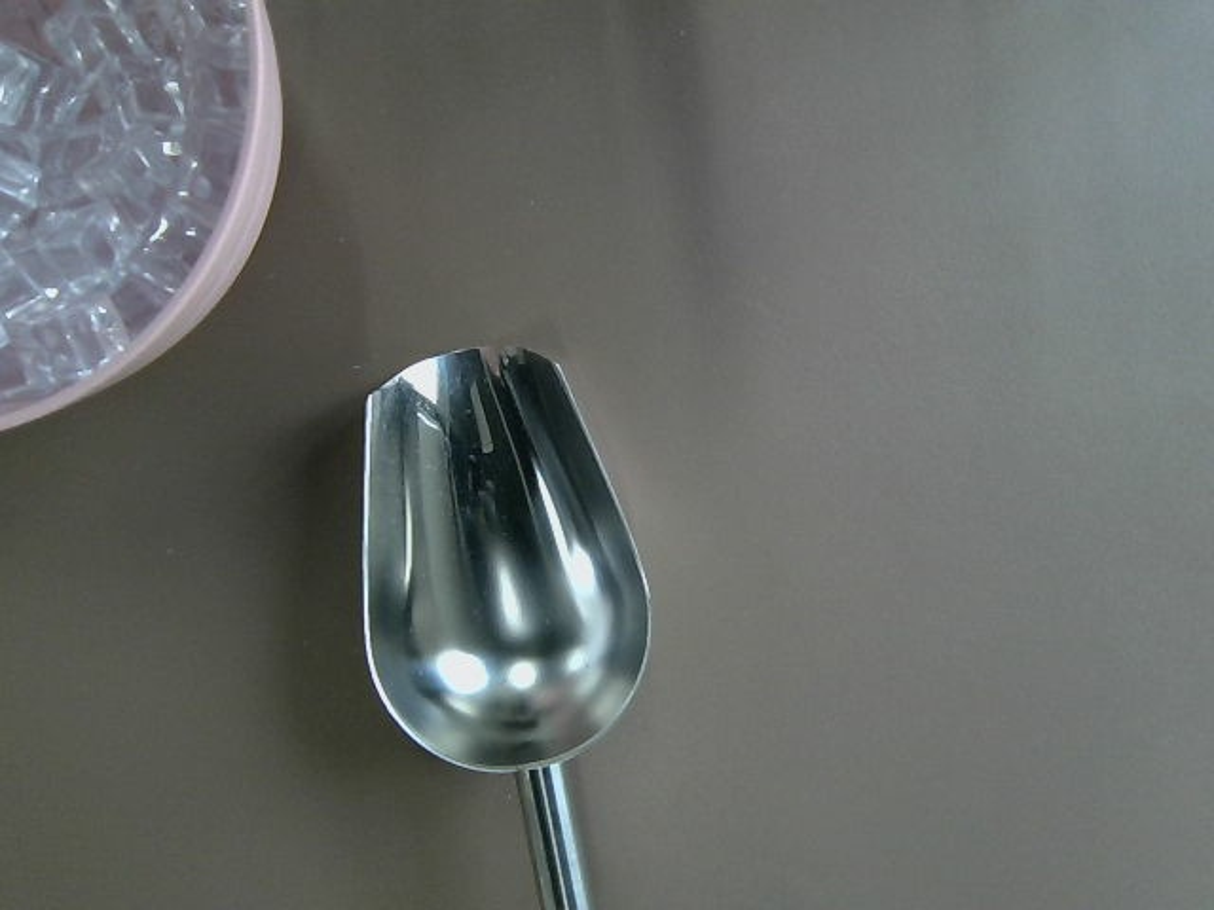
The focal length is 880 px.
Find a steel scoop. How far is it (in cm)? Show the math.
Location: (503, 582)
Endpoints: (367, 629), (647, 629)
Size in pixels = 647 - 367 = 280 px
True size: about 9.8 cm
Depth = focal length * true size / size in pixels = 880 * 9.8 / 280 = 30.8 cm
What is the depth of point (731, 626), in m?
0.346
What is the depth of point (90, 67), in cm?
27.8
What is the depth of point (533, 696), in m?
0.317
